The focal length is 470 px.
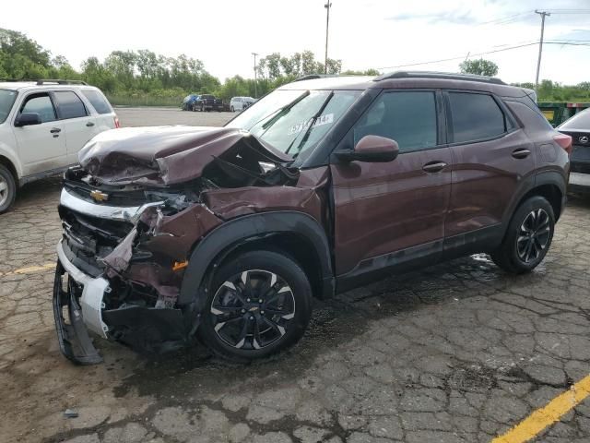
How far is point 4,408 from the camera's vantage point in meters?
2.62

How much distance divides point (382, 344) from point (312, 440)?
1.11 metres

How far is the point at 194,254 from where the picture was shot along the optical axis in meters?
2.59

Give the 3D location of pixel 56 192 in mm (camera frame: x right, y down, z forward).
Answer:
(-4194, -511, 8242)

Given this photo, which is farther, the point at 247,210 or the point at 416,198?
the point at 416,198

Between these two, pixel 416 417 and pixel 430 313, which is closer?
pixel 416 417

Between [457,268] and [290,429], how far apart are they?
297 cm

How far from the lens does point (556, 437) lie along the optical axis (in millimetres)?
2424

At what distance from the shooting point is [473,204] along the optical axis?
3875 mm

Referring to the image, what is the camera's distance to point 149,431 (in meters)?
2.44

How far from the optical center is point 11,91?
23.4 feet

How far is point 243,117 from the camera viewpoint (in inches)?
163

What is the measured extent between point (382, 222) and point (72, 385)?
226cm

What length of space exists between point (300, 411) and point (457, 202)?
209cm

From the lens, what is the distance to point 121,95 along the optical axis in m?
67.3

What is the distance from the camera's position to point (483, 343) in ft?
11.0

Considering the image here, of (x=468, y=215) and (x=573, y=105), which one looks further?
(x=573, y=105)

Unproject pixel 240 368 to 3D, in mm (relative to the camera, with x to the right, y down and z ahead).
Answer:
(-352, 944, 3008)

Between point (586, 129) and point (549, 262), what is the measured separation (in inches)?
131

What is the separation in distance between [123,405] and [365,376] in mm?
1451

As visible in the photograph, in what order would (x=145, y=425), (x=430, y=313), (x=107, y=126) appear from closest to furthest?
(x=145, y=425) → (x=430, y=313) → (x=107, y=126)

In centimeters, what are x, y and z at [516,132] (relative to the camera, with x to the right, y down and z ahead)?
(198, -80, 419)

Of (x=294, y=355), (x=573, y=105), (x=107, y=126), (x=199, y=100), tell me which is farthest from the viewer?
(x=199, y=100)
